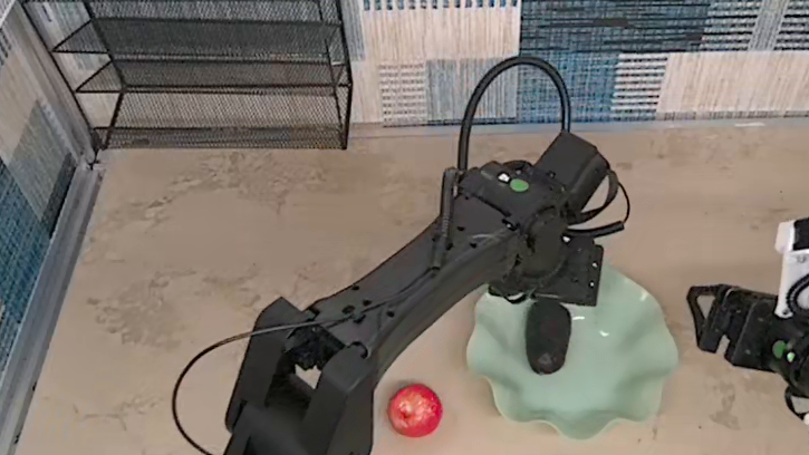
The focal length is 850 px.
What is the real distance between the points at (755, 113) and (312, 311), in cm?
90.3
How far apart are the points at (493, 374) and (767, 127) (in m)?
0.601
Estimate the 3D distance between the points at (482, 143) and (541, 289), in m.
0.441
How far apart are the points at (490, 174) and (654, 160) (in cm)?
55.1
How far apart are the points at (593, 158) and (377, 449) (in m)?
0.406
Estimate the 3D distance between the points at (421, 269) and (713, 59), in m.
0.736
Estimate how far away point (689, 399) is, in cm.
97.4
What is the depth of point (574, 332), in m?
1.000
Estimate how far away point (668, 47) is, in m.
1.176
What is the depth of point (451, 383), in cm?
98.4
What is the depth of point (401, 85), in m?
1.214
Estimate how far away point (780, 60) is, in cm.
119.8
